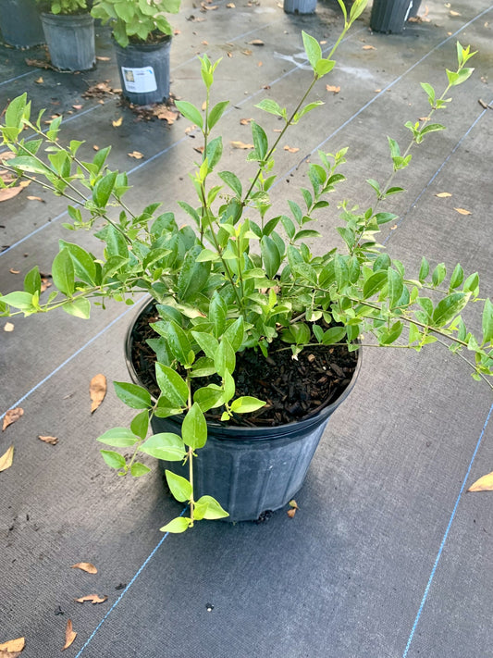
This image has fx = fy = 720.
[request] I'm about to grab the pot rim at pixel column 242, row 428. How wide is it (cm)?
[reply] 24.1cm.
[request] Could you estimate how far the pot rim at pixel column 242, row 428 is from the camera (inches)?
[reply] 32.0in.
